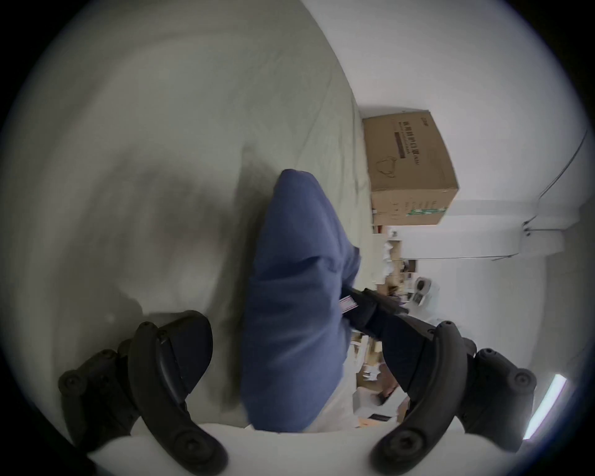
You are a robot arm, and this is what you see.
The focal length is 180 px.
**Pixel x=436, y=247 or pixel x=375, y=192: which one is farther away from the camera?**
Pixel x=436, y=247.

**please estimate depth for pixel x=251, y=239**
~0.118 m.

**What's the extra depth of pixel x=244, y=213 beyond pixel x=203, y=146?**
~0.031 m.

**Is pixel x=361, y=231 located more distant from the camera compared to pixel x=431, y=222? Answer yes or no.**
No.

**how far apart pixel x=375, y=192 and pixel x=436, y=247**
~2.661 m.

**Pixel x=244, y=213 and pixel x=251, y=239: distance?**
~0.019 m.

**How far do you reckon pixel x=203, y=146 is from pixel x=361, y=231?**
~0.487 m.

